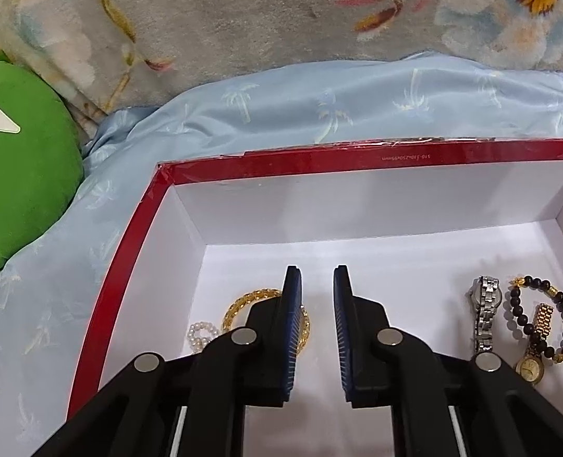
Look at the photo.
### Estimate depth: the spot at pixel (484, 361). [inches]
2.4 inches

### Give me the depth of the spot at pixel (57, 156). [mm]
339 millimetres

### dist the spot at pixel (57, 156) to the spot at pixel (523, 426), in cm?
47.4 centimetres

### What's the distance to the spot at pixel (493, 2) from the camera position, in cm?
22.3 centimetres

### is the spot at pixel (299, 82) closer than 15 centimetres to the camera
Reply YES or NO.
NO

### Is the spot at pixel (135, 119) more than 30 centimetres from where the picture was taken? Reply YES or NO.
YES

